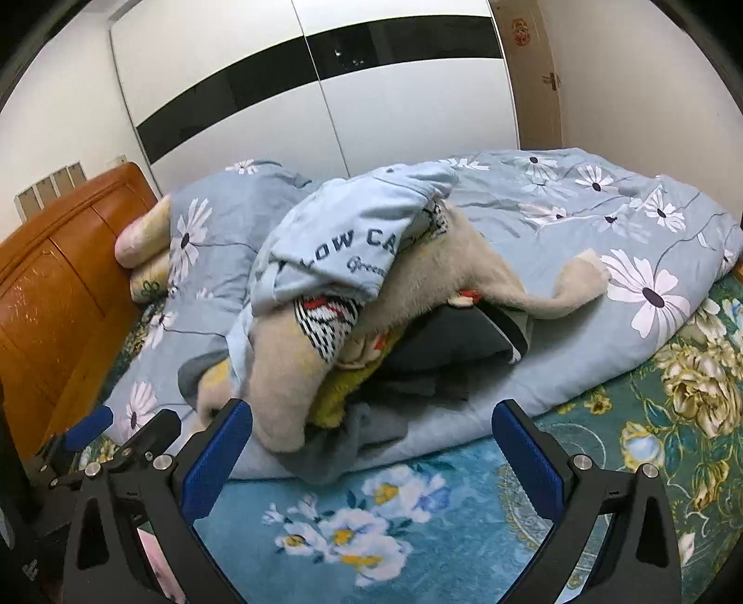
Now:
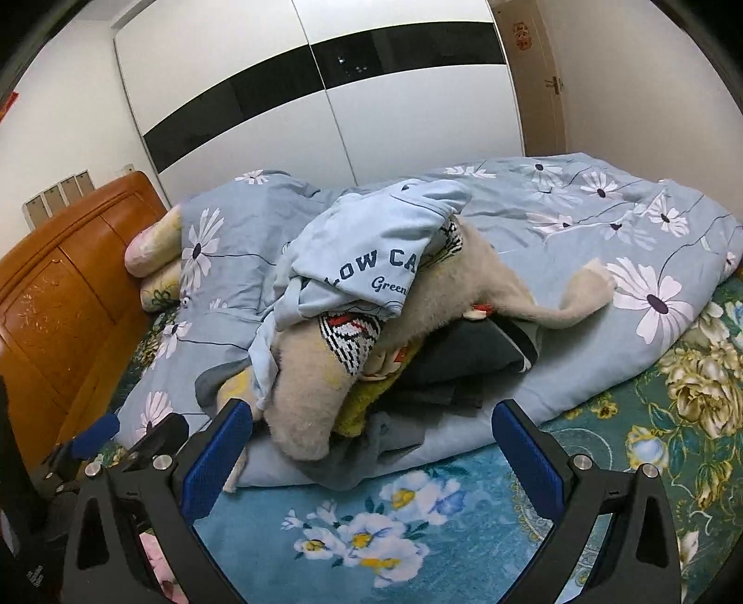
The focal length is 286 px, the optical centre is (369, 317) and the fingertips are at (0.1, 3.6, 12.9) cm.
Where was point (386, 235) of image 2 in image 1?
[364, 214]
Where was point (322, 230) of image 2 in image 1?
[302, 213]
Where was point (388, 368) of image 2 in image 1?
[368, 356]
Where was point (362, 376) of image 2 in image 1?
[339, 363]
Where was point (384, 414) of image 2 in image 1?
[364, 405]
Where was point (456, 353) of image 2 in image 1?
[440, 341]
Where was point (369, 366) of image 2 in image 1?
[346, 353]
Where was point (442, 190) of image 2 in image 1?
[426, 171]
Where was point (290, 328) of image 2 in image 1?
[266, 313]
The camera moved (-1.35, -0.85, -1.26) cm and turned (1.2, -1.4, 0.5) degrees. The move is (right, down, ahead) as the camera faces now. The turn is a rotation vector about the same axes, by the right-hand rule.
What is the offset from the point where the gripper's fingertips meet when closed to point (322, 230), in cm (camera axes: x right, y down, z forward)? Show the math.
Match in image 1: (302, 213)
Lens distortion: too large to triangulate
Depth by eye ≈ 31.3 cm
Right of the camera ≈ -5.4 cm
Down from the camera ≈ -9.9 cm
From the fingertips = (right, down, depth) − fingertips = (-5.4, -9.9, 31.3) − (0.1, 3.6, 12.9) = (-5.5, -13.5, 18.4) cm
Would closing now pinch that exact spot? no
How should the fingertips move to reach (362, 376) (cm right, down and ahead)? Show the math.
Match in image 1: (339, 363)
Lens distortion: small
With the camera's turn undone = (339, 363) rotated by (-1.2, 1.4, -0.5) degrees = (346, 369)
Shift in x = 346 − 362 = -16 px
Pixels from centre = 346 − 369 = -23 px
Depth = (focal length × move right − pixels from centre × move ahead) / shift = (286 × (-1.35) − (-23) × (-1.26)) / (-16) = (-386.1 − 28.98) / (-16) = -415.08 / (-16) = 25.9 cm
Right of the camera = (x − centre x) × depth / focal length = (362 − 369) × 25.9 / 286 = -0.6 cm
Down from the camera = (y − centre y) × depth / focal length = (376 − 317) × 25.9 / 286 = 5.3 cm
From the fingertips = (right, down, depth) − fingertips = (-0.6, 5.3, 25.9) − (0.1, 3.6, 12.9) = (-0.7, 1.7, 13.0) cm
Would closing now pinch that exact spot? no
